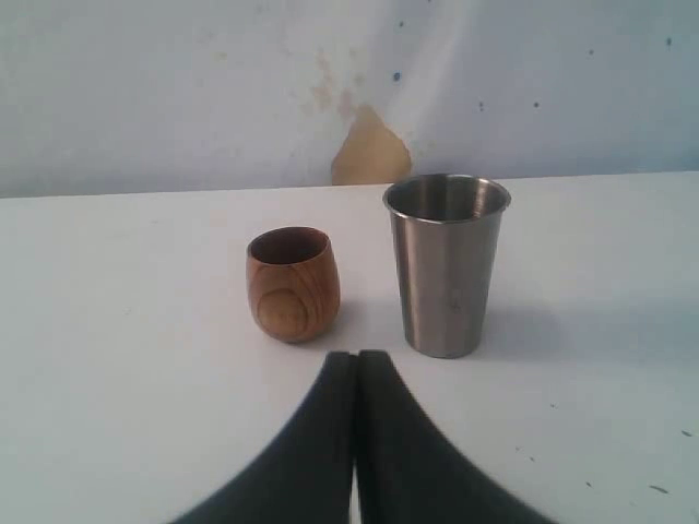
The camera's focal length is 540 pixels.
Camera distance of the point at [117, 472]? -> 31.8 centimetres
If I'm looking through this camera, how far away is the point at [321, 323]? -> 40.5 centimetres
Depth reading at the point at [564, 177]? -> 70.8 centimetres
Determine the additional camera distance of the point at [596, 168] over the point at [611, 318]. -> 28.3 centimetres
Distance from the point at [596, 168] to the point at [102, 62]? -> 64.1 centimetres
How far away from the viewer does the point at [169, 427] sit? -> 34.8 centimetres
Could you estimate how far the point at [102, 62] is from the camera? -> 66.2 centimetres
